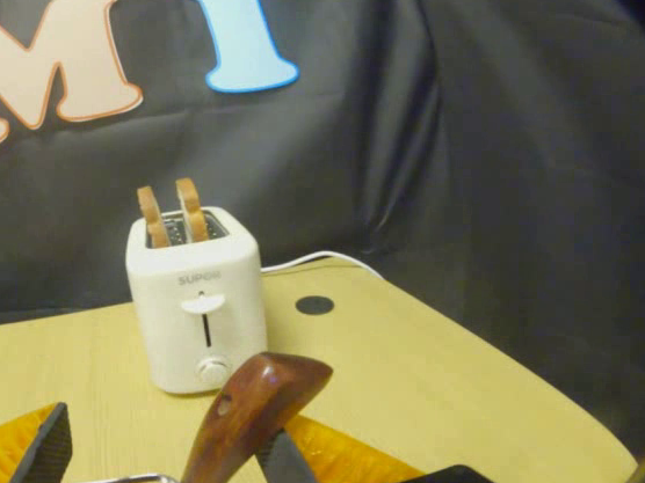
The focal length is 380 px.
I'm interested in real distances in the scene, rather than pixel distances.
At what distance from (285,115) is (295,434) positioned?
25.27 inches

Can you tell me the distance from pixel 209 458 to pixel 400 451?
239mm

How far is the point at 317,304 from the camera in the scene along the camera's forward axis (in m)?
0.54

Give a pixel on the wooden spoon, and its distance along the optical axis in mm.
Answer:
[212, 461], 108 mm

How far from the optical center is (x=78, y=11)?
460mm

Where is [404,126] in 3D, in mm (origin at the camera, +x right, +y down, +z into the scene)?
(192, -266, 752)

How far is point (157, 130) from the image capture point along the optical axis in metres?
0.58

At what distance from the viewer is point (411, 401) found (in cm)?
34.5

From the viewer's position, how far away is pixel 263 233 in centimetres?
67.6

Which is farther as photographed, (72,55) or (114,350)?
(72,55)

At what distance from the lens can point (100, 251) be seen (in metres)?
0.58

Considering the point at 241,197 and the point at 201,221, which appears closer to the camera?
the point at 201,221

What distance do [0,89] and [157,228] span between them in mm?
474

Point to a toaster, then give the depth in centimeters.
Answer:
(194, 300), 30.0 centimeters

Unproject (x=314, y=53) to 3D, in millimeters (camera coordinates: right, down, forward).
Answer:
(24, -416, 664)

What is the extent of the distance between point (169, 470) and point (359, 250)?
1.961 ft

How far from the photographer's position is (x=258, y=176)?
25.66 inches

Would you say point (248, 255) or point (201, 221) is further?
point (201, 221)

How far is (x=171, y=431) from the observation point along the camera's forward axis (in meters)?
0.28
